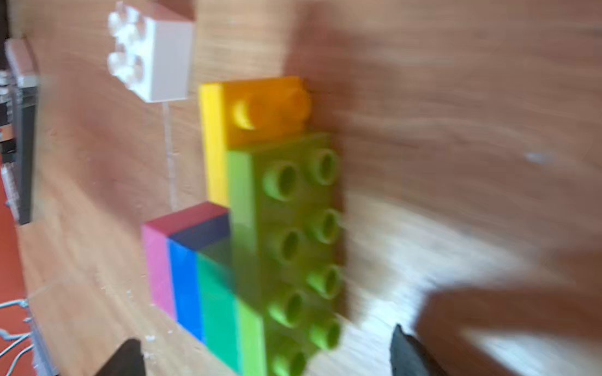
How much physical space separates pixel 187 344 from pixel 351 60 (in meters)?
0.18

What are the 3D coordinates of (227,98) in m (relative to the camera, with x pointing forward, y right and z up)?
(0.095, -0.020, 0.023)

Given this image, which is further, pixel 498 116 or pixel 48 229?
pixel 48 229

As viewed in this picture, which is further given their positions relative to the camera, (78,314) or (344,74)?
(78,314)

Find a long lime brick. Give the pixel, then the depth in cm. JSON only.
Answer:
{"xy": [282, 261], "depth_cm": 10.0}

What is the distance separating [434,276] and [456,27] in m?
0.06

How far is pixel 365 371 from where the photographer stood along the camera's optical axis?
12.3 centimetres

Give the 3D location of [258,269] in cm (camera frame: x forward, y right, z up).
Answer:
(9.8, -1.2, -2.0)

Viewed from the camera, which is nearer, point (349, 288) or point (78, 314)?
point (349, 288)

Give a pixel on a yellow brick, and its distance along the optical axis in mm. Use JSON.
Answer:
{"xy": [249, 113], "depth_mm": 95}

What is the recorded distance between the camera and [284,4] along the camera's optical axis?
11.1 centimetres

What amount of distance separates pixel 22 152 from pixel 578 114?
1.621 feet

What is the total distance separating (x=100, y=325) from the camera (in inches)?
13.32

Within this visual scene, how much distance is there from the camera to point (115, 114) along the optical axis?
22.0 cm

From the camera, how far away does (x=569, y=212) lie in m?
0.08

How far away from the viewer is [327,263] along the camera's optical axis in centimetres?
11.4

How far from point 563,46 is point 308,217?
0.221 feet

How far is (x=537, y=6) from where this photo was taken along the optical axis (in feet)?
0.23

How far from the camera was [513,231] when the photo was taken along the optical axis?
0.277 ft
